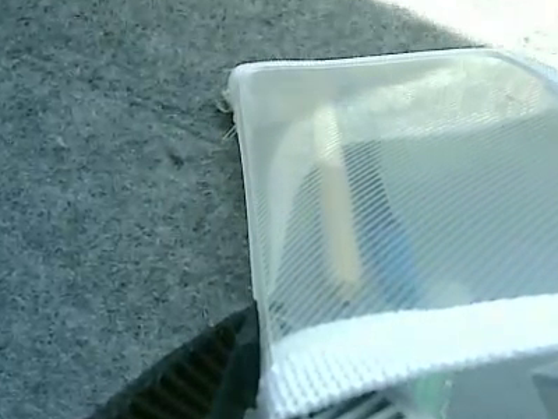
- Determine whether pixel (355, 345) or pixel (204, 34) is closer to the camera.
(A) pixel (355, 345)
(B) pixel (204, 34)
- (A) pixel (355, 345)
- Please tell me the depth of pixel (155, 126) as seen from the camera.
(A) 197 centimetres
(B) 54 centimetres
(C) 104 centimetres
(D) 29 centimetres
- (D) 29 centimetres
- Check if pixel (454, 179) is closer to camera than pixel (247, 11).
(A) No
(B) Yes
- (B) Yes
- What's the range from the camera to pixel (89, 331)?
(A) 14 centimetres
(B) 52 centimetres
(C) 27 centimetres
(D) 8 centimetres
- (C) 27 centimetres
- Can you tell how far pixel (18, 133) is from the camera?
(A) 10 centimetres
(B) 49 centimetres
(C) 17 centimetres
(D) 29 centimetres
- (D) 29 centimetres
